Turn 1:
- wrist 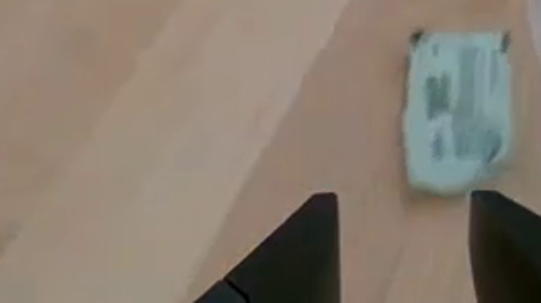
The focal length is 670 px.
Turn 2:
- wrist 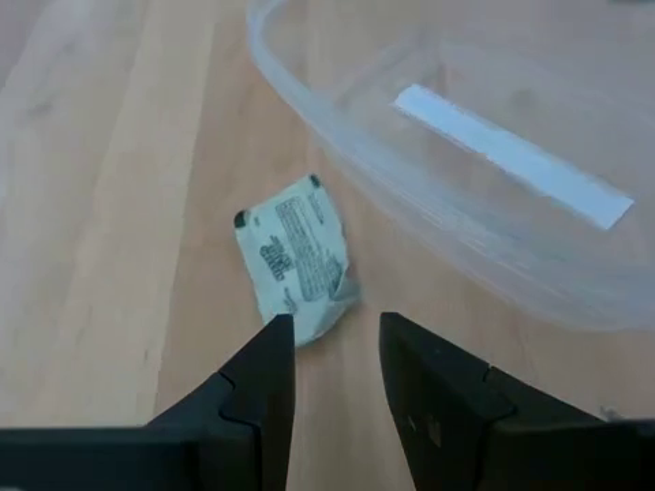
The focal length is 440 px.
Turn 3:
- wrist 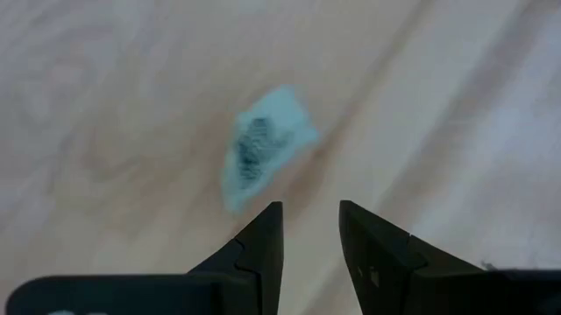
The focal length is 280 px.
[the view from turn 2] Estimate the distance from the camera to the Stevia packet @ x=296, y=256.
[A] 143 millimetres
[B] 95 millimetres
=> A
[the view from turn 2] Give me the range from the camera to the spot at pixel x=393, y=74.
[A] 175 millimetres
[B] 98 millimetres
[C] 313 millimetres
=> A
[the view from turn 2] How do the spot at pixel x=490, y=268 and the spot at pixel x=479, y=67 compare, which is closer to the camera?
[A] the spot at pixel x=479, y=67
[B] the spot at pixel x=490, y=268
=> B
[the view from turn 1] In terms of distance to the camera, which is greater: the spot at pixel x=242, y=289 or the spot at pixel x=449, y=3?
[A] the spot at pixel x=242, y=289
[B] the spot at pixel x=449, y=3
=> B
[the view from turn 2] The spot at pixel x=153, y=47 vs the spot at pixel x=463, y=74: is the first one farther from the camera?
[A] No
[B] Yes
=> B
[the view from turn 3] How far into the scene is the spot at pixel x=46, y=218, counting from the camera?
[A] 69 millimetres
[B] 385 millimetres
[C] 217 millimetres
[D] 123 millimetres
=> D
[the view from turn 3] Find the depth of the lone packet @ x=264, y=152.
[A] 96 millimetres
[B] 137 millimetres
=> B
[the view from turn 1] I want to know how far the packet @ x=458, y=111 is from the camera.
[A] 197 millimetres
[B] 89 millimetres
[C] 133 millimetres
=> A
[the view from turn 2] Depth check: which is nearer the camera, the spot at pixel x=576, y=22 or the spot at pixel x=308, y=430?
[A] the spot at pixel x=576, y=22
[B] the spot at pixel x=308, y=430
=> B
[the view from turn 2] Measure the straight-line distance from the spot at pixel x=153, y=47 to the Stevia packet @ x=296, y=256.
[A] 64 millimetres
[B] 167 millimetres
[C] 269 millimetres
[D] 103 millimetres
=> B
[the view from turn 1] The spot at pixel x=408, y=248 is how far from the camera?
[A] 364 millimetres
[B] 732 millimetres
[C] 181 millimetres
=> C
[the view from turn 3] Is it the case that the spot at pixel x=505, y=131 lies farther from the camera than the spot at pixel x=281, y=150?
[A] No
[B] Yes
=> B
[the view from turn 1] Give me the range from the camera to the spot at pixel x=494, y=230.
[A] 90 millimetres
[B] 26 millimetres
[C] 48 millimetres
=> A
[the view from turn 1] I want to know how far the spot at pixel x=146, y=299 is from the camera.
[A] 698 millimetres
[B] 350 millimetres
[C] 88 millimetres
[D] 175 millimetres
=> D
